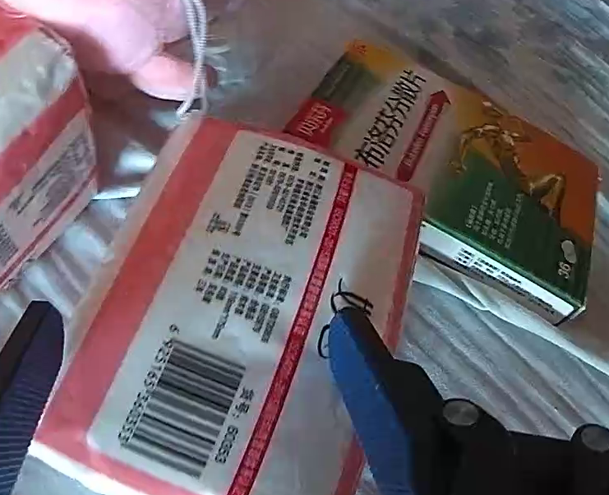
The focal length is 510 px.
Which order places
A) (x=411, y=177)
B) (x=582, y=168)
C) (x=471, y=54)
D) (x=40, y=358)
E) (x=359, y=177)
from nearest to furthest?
(x=40, y=358) → (x=359, y=177) → (x=411, y=177) → (x=582, y=168) → (x=471, y=54)

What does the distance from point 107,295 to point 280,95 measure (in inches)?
5.69

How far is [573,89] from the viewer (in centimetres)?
27.0

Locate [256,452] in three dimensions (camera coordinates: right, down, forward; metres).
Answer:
(-0.009, 0.048, 0.112)

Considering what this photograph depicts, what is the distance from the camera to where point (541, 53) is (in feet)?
0.926

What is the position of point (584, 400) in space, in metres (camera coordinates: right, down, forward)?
(0.119, 0.065, 0.180)

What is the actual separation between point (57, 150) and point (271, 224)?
2.65 inches

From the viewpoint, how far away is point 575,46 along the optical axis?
0.970 ft

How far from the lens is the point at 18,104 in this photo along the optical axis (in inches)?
4.59

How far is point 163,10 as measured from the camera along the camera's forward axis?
0.138m

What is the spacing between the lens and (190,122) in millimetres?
152

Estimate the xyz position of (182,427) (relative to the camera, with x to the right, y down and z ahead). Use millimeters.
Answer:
(-27, 43, 111)

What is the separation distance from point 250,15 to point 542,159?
6.82 inches

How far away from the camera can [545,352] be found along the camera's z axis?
18.7cm

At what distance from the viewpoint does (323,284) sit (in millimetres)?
135

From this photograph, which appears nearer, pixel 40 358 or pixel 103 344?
pixel 40 358

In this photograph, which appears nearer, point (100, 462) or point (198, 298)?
point (100, 462)

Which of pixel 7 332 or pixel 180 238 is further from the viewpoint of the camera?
pixel 7 332

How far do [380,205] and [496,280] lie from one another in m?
0.071

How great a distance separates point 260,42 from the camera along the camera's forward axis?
0.249 metres

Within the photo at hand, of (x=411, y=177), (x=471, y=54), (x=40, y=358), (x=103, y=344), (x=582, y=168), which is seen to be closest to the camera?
(x=40, y=358)

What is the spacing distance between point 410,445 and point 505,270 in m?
0.123
